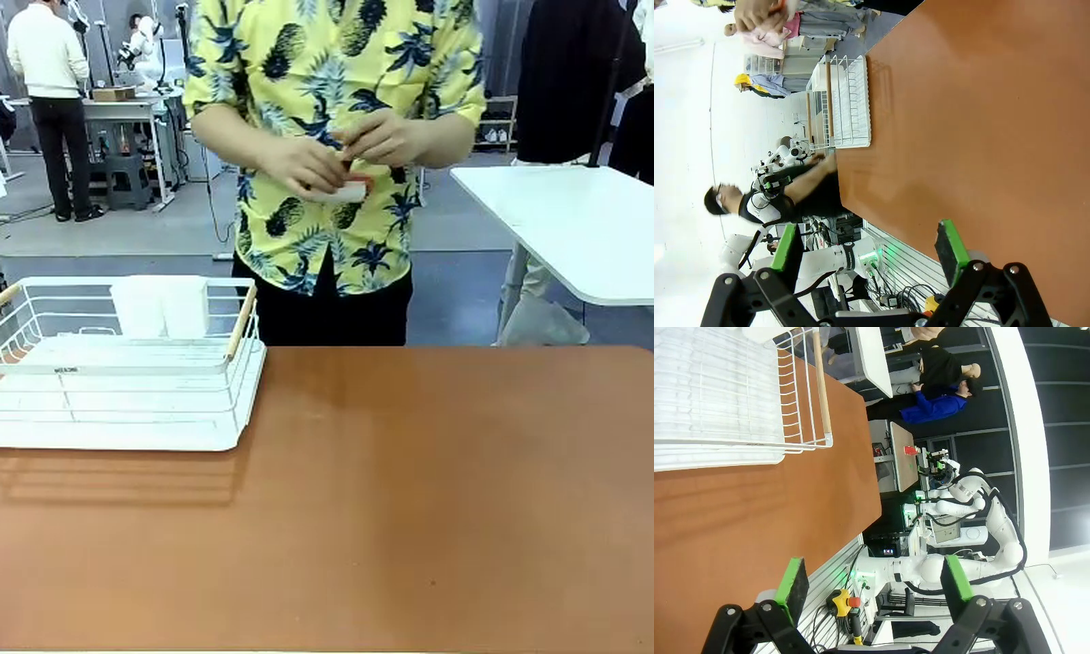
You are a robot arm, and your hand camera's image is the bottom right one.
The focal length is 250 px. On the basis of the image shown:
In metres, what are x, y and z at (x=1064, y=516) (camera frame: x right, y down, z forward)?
(3.616, 0.420, 3.627)

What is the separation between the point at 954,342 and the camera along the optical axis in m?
4.209

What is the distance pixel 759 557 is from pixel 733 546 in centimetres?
6.8

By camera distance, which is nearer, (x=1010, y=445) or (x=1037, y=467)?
(x=1037, y=467)

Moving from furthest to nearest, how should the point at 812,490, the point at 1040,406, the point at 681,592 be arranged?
the point at 1040,406
the point at 812,490
the point at 681,592

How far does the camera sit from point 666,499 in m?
0.259

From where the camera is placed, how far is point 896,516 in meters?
2.203

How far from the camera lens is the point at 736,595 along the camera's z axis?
355 millimetres

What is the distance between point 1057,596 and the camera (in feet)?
8.850

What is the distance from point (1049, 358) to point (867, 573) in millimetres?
5043

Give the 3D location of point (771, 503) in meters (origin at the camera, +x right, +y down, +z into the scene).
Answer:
(-0.208, 0.018, 0.486)

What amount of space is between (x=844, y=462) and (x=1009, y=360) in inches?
176.07

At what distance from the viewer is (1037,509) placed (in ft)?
12.083

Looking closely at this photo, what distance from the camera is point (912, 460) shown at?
273.4 centimetres

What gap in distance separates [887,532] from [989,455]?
3.015 metres

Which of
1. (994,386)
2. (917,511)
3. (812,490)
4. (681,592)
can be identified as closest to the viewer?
(681,592)

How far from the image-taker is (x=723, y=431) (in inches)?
14.66

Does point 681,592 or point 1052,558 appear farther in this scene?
point 1052,558

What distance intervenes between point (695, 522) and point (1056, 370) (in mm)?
5355

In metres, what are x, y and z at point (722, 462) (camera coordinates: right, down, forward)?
(-0.256, -0.055, 0.369)

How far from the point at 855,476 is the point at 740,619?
867mm

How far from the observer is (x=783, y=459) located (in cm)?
54.0
